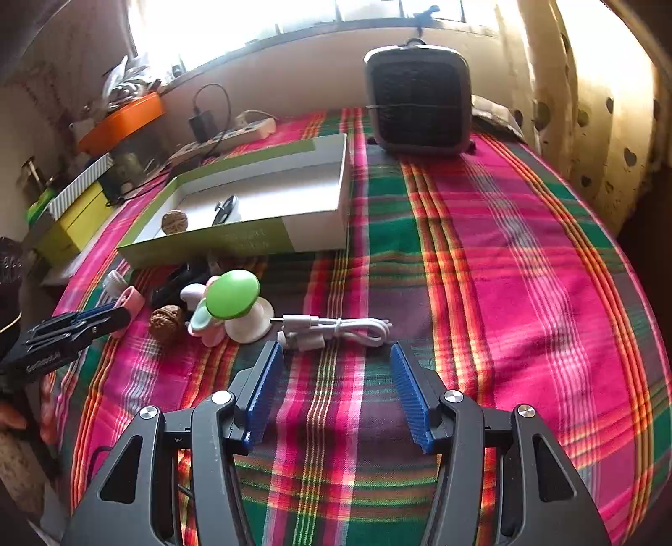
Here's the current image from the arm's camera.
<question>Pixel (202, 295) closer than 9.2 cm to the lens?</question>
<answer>No</answer>
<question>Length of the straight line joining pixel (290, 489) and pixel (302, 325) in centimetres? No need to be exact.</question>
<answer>9</answer>
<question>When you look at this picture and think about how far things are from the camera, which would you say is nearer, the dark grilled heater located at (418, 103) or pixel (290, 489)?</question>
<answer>pixel (290, 489)</answer>
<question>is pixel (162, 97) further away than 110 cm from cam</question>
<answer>No</answer>
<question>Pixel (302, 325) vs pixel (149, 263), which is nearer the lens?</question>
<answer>pixel (302, 325)</answer>
